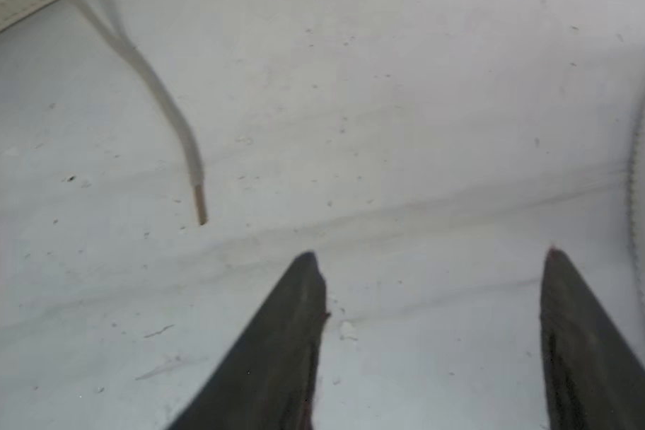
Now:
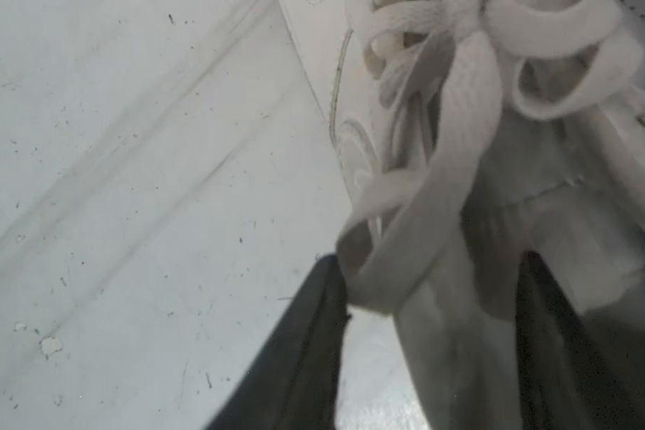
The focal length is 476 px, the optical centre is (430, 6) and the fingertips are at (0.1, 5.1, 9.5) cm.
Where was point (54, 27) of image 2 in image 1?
[449, 89]
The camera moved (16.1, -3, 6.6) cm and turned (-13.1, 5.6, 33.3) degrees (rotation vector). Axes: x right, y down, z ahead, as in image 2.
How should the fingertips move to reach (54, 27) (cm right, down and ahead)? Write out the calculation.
In image 1: (449, 89)
Lens distortion: small
With the camera's turn undone = (449, 89) rotated by (13.1, -5.6, -33.3) degrees = (416, -25)
Disparity in x = 416 - 54 = 362 px
Pixels from centre = 416 - 430 = -14 px
Depth = (focal length * move right - pixels from centre * move ahead) / disparity = (476 * 16.1 - (-14) * 6.6) / 362 = (7663.6 - (-92.4)) / 362 = 7756 / 362 = 21.4 cm
Right of the camera = (x - centre x) * depth / focal length = (54 - 430) * 21.4 / 476 = -16.9 cm
Down from the camera = (y - centre y) * depth / focal length = (27 - 6) * 21.4 / 476 = 0.9 cm
From the fingertips = (right, down, depth) - fingertips = (-16.9, 0.9, 21.4) - (0.1, 5.1, 9.5) = (-17.0, -4.2, 11.9) cm
Between the fingers? no
